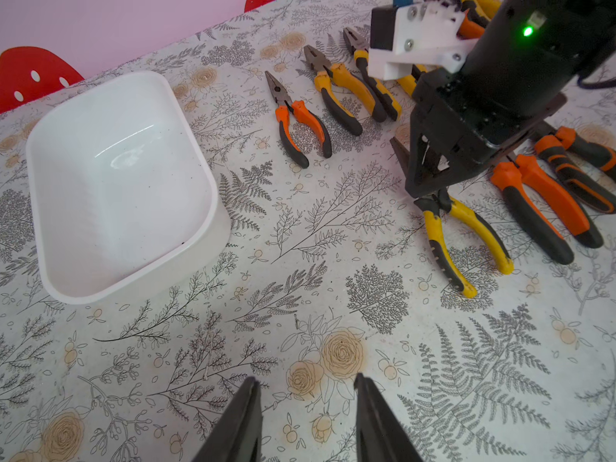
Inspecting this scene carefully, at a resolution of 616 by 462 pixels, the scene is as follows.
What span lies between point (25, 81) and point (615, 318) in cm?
76.5

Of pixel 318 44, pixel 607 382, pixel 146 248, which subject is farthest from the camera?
pixel 318 44

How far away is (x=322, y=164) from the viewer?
0.982ft

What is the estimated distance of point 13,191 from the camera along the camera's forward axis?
341mm

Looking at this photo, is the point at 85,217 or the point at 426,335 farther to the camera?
the point at 85,217

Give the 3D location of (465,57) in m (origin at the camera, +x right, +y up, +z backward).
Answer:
(0.098, 0.101, -0.162)

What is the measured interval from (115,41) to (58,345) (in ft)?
1.369

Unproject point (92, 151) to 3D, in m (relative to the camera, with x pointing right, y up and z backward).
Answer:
(-0.263, 0.090, -0.327)

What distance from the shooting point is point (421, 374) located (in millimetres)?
208

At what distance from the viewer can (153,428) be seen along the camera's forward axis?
0.713ft

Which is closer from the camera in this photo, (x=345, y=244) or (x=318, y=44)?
(x=345, y=244)

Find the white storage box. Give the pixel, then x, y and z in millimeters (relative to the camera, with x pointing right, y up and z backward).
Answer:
(44,224), at (-240, 5, -242)

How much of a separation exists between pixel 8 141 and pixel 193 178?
0.989ft

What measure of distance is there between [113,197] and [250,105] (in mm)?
197

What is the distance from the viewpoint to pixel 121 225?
0.299m

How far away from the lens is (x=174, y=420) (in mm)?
218

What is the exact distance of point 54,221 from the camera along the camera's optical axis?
25.6cm

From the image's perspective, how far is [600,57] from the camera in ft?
0.360
